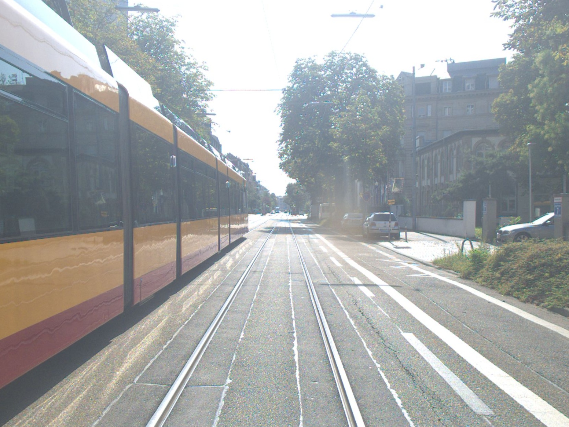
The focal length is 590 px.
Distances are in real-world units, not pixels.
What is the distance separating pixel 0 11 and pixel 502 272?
37.3ft

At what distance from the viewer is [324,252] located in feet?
70.9

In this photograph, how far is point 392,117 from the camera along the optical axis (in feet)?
175

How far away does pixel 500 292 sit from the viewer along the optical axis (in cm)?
1185

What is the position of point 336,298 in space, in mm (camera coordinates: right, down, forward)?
(899, 1388, 10225)

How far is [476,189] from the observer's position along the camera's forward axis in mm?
44422

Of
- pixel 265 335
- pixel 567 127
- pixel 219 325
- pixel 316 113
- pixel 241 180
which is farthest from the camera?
pixel 316 113

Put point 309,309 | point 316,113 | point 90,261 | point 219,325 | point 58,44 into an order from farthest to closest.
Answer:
point 316,113 → point 309,309 → point 219,325 → point 90,261 → point 58,44

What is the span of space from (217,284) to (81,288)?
6.54 meters

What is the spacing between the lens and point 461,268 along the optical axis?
15.0 metres

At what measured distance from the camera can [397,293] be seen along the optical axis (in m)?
11.0

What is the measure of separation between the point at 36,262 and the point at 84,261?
107cm

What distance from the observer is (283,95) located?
56.8m

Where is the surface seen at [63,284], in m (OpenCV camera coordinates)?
(-1.88, 0.57, 5.03)

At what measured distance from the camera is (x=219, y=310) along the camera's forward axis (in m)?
8.92

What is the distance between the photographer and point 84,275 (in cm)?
555

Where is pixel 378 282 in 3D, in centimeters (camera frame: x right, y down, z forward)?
(199, 139, 1257)

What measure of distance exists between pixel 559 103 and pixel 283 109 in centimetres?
2759

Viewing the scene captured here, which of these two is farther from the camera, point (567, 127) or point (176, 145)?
point (567, 127)

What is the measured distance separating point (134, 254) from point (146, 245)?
2.20 ft

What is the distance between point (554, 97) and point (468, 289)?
2140 cm

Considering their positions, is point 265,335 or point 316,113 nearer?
point 265,335
